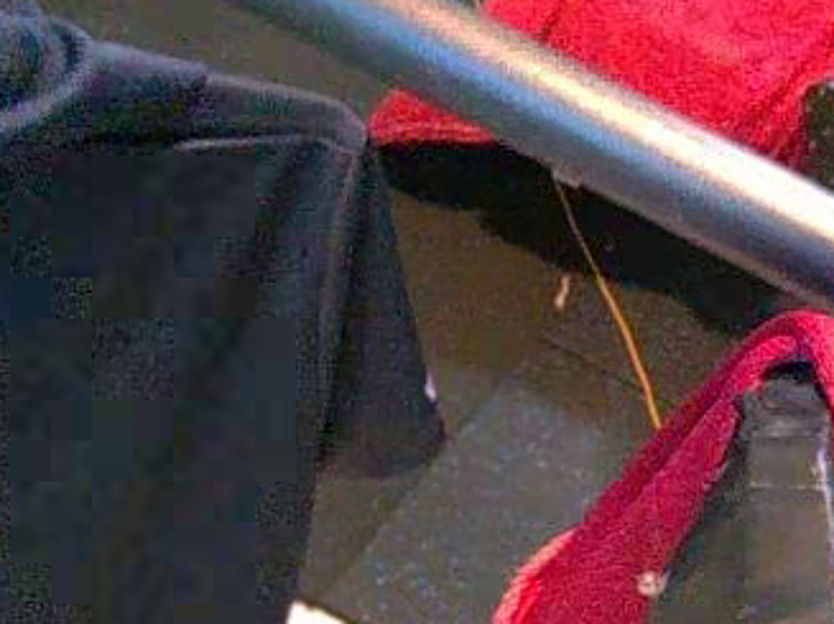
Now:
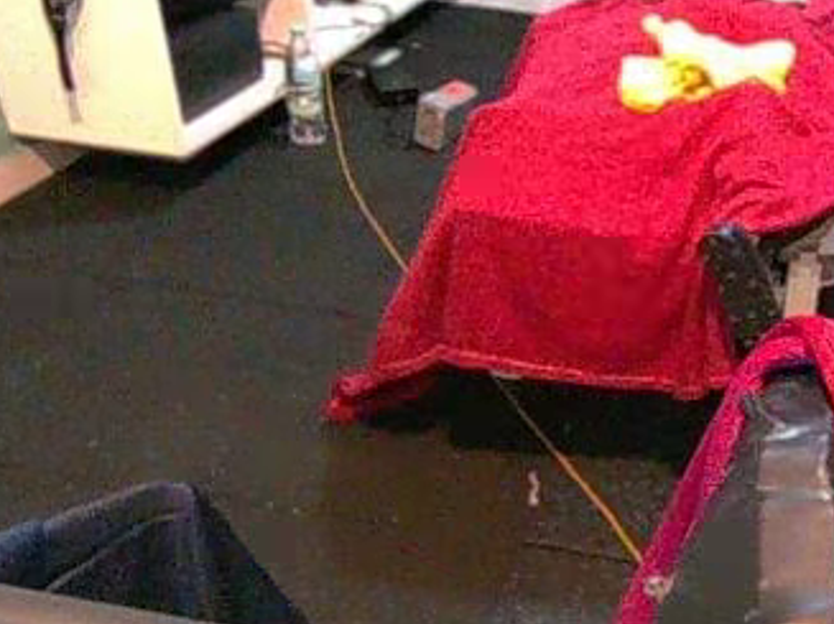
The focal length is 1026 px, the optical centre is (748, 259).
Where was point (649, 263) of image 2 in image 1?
[747, 96]
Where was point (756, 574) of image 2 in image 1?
on the gripper
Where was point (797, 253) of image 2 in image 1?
out of view
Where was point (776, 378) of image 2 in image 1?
on the gripper
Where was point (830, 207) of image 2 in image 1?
out of view
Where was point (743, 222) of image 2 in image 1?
out of view
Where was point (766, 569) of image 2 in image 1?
on the gripper
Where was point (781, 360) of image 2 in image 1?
on the gripper
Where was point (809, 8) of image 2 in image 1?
out of view
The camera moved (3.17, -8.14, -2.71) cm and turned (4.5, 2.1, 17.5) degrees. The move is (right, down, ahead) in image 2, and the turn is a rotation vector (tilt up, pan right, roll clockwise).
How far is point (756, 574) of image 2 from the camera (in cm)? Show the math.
In image 1: it moves with the camera, so can't triangulate
Estimated depth ~ 6.7 cm
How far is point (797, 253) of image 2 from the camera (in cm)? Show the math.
In image 1: out of view, so can't triangulate
Estimated depth ~ 123.7 cm
